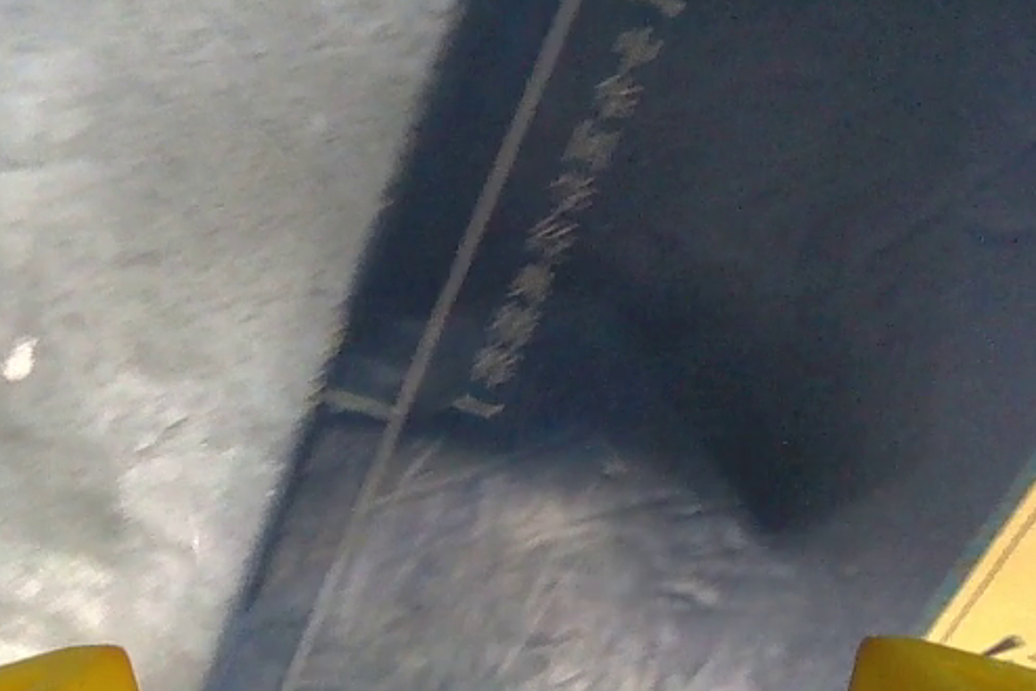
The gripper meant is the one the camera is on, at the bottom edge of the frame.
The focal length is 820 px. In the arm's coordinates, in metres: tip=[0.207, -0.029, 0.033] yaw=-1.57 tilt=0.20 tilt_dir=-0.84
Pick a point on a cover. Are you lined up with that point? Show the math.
Cover: pixel (697, 400)
Going straight down, the gripper lands at: (472, 619)
Gap right in the picture ≈ 0.026 m
Gap up in the picture ≈ 0.029 m
Picture right, in the arm's axes = (cos(yaw), sin(yaw)) = (cos(-1.57), sin(-1.57)) = (0.001, -1.000)
Picture up, in the arm's axes = (-sin(yaw), cos(yaw)) = (1.000, 0.001)
Move = gap right · picture right + gap up · picture up = 0.026 · (0.001, -1.000) + 0.029 · (1.000, 0.001) = (0.029, -0.026) m
Goal = tip + move = (0.207, -0.029) + (0.029, -0.026) = (0.236, -0.055) m
Length of the move = √(0.029² + (-0.026)²) = 0.039 m
Lined up (within 0.02 m)? 0.039 ≥ 0.02, so no
